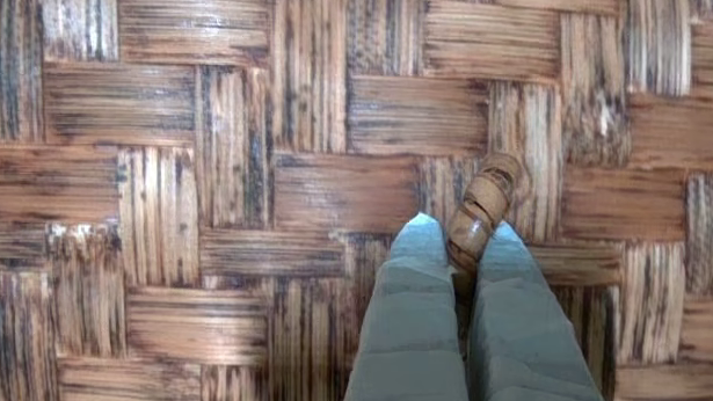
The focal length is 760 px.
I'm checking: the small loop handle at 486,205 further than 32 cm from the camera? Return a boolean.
False
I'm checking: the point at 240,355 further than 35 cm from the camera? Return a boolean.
False
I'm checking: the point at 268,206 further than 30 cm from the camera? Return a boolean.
False
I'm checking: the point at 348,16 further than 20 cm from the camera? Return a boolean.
False
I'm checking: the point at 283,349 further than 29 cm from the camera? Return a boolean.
False
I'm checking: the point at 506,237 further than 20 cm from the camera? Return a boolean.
False
